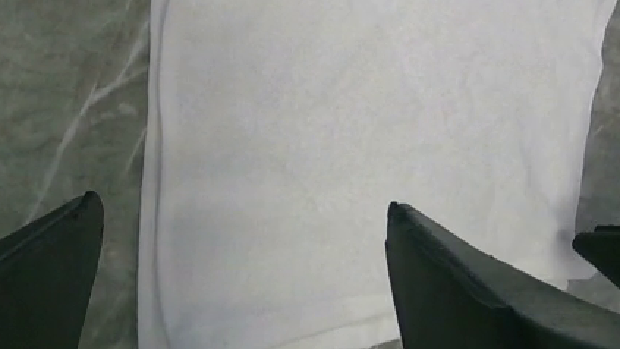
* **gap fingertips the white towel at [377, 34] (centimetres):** 20.9
